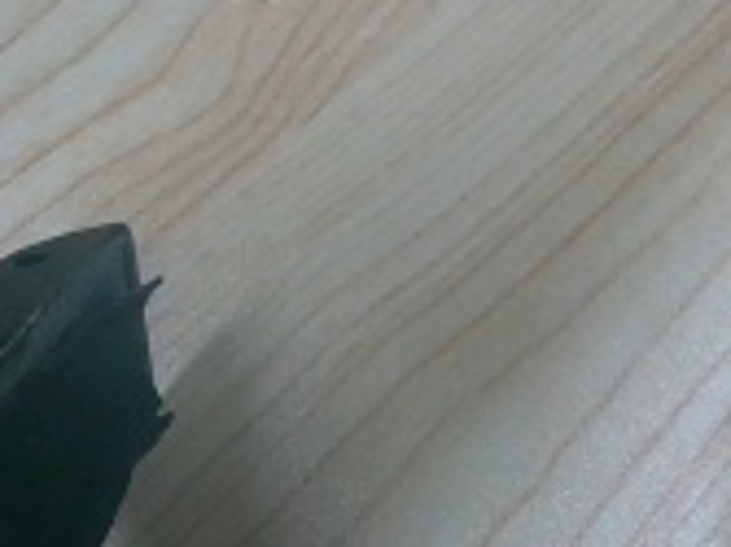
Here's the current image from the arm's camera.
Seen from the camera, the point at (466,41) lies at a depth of 12.4 cm.
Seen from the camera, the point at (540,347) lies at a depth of 10.5 cm.
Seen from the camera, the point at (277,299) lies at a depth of 11.1 cm.
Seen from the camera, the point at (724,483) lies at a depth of 9.7 cm.
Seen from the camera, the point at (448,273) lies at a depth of 11.0 cm.
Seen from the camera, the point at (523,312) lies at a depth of 10.7 cm.
